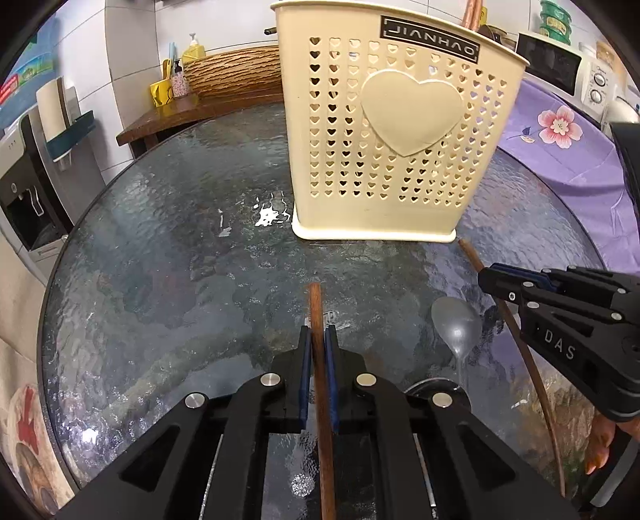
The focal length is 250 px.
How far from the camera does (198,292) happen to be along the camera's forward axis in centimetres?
15.0

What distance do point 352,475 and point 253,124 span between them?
461 mm

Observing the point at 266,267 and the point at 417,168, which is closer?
the point at 417,168

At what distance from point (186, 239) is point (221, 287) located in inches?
2.56

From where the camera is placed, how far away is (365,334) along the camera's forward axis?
0.135m

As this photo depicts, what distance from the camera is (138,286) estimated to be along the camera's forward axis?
15.0 cm

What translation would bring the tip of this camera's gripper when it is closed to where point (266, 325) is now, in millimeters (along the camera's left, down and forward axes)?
(30, -2, 7)

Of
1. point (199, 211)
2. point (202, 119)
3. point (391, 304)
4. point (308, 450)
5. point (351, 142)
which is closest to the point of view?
point (308, 450)

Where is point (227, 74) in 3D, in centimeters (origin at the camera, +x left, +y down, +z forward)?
(24.6, -52.1, 46.3)

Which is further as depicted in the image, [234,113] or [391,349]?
[234,113]

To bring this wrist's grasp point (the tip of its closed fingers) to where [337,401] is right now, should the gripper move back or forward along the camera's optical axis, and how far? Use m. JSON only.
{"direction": "back", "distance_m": 0.058}

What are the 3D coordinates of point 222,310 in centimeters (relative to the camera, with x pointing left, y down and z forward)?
(6.0, 2.5, 14.2)

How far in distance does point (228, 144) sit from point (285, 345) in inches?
11.87

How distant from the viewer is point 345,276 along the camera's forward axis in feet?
0.525

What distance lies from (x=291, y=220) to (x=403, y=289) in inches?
4.00

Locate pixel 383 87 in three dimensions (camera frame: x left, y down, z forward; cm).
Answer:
(-3.1, -8.7, 9.1)

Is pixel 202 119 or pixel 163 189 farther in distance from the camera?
pixel 202 119

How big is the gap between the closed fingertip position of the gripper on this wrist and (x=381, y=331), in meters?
0.036

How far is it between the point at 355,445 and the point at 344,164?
0.151m

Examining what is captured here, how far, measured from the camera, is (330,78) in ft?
0.294

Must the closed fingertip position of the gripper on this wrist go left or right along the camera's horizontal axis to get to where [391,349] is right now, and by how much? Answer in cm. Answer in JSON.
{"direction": "right", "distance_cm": 4.0}

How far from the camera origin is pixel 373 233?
175 millimetres

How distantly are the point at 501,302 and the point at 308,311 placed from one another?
0.454 feet

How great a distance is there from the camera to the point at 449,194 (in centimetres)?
14.7

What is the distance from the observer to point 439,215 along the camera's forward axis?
16.0 centimetres

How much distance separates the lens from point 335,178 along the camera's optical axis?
139mm

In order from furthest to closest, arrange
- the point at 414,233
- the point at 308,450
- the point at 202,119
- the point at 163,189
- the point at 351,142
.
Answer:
the point at 202,119 > the point at 163,189 > the point at 414,233 > the point at 351,142 > the point at 308,450
